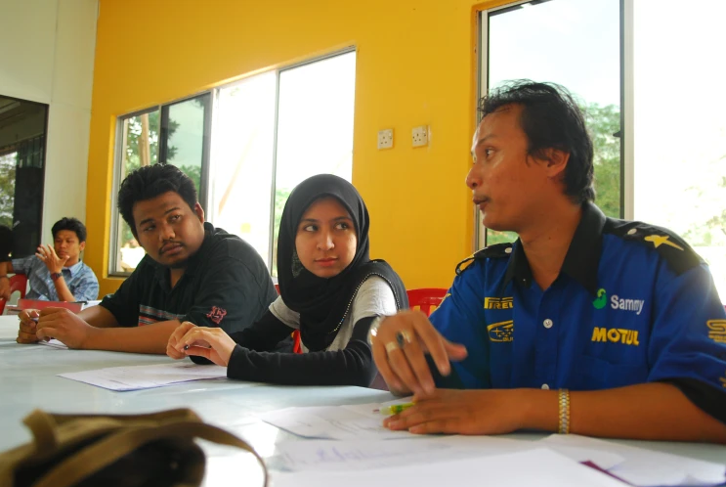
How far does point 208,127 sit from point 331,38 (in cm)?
162

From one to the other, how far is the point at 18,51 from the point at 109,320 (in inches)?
182

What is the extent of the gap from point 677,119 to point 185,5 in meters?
4.11

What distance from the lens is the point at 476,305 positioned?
1259mm

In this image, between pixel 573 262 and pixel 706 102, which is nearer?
pixel 573 262

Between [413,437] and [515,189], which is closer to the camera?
[413,437]

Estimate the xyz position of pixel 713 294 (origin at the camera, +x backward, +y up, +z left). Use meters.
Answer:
(-0.95, -0.09, -0.59)

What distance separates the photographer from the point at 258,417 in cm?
90

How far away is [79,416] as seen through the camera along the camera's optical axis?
0.44 metres

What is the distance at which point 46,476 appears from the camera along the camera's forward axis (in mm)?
375

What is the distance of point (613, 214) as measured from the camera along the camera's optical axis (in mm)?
2711

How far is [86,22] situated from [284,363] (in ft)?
20.1

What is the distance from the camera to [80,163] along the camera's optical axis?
593cm

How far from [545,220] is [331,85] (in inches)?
117

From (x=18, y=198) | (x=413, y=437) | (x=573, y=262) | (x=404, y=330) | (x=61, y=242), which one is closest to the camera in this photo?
(x=413, y=437)

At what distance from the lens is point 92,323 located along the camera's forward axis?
2120 millimetres

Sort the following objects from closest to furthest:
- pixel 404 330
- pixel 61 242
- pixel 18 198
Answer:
pixel 404 330
pixel 61 242
pixel 18 198

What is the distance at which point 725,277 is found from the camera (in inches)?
95.8

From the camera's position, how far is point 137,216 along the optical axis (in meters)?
2.00

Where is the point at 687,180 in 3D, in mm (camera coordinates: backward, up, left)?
(-2499, 277, -1427)

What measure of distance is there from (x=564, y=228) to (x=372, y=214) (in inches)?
88.1

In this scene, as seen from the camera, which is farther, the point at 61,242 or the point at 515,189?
the point at 61,242

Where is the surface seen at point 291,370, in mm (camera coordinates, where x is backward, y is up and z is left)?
(-1206, -270, 152)
